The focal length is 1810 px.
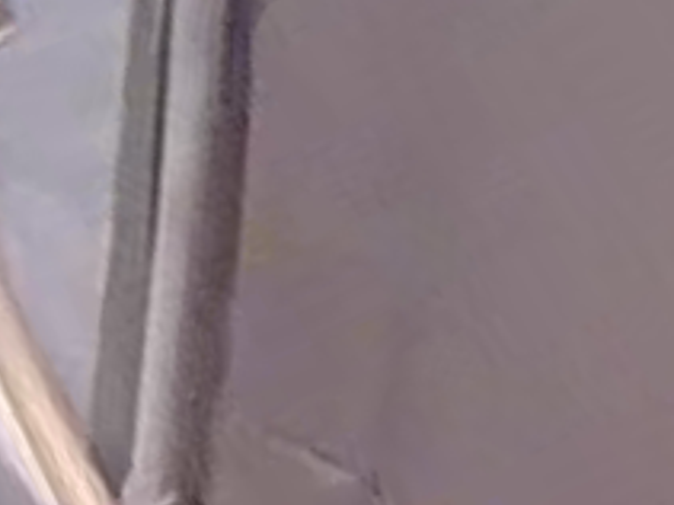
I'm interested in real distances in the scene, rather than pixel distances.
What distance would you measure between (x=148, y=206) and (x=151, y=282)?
0.108ft

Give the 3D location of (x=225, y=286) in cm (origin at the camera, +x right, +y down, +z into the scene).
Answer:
(-4.7, 1.4, 76.9)

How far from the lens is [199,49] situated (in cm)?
73.3

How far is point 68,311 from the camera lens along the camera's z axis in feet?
3.946

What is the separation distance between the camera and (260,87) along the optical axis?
2.376ft

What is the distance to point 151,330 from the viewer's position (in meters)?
0.792

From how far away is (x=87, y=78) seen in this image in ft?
3.529

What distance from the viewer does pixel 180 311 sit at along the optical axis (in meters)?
0.784

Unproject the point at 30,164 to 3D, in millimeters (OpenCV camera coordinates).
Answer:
(-188, -55, 1135)

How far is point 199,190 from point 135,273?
6.8 centimetres

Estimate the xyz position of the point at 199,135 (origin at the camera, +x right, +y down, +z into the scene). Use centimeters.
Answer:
(-5.6, -4.8, 75.3)

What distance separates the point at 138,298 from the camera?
0.813m

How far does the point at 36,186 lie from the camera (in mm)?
1144

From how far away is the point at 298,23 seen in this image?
701 millimetres
